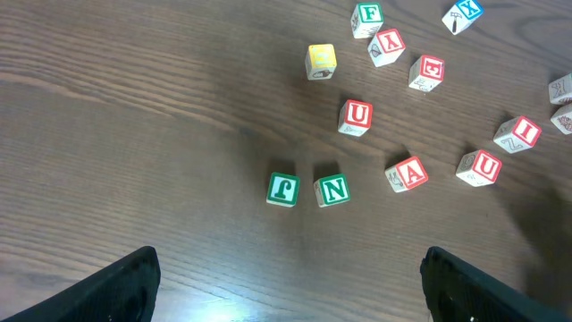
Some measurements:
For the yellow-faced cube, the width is 3.7 cm.
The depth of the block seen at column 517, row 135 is 34.5 cm.
